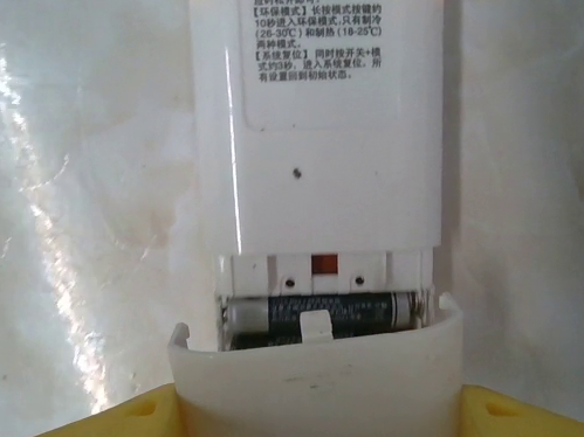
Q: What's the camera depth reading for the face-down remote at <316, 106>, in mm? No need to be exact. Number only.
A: 95
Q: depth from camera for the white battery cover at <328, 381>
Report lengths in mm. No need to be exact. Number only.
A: 80
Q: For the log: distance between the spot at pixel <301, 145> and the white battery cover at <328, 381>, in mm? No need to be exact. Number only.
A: 47
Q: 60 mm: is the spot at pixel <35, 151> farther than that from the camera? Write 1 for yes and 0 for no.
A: 1
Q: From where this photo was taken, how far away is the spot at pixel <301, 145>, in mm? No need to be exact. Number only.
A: 96
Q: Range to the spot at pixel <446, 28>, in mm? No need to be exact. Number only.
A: 110
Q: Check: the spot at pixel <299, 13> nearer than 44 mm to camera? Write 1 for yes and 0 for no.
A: 0
